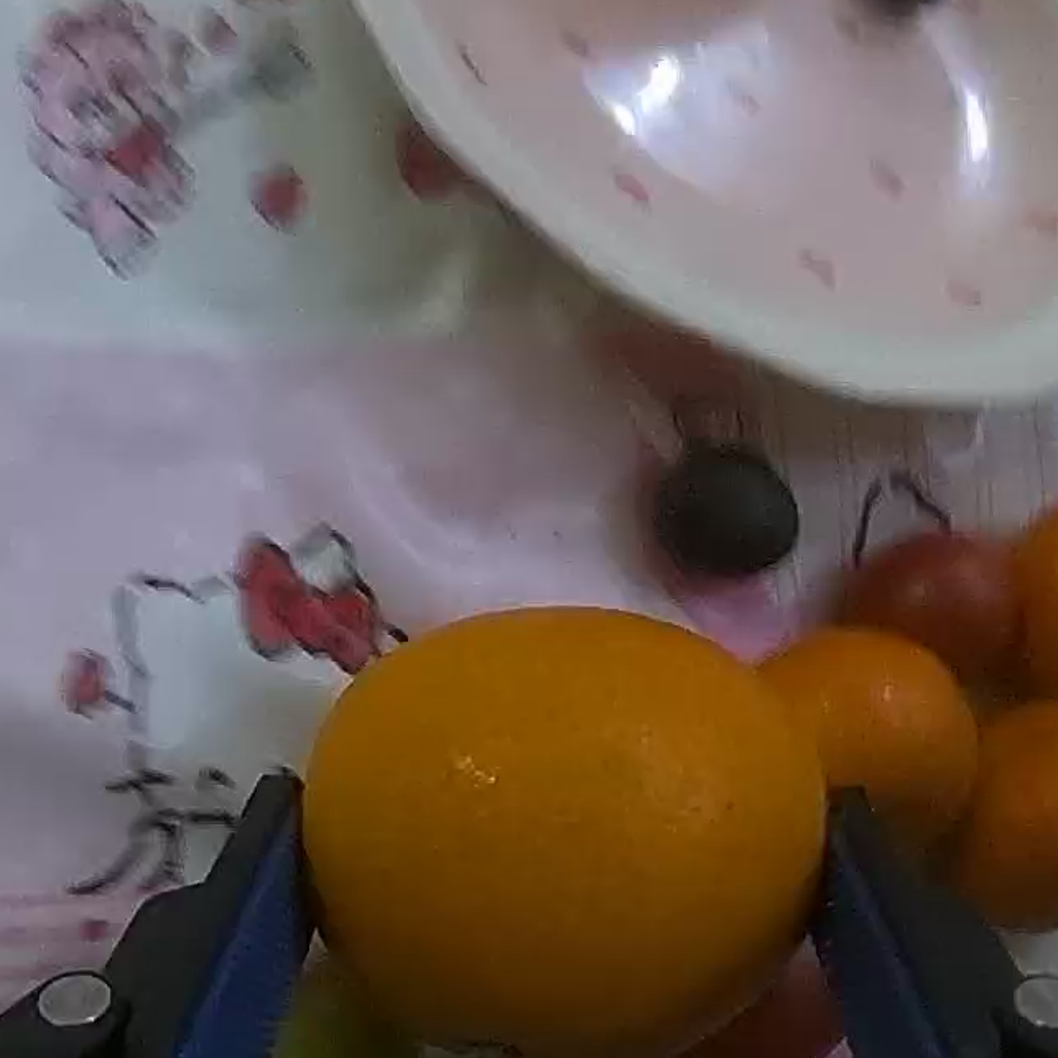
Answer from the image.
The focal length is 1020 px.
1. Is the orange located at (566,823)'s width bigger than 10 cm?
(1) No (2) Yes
1
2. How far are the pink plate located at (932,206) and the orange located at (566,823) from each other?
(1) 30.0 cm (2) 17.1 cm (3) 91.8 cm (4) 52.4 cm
2
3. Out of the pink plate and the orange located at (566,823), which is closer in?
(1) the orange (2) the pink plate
1
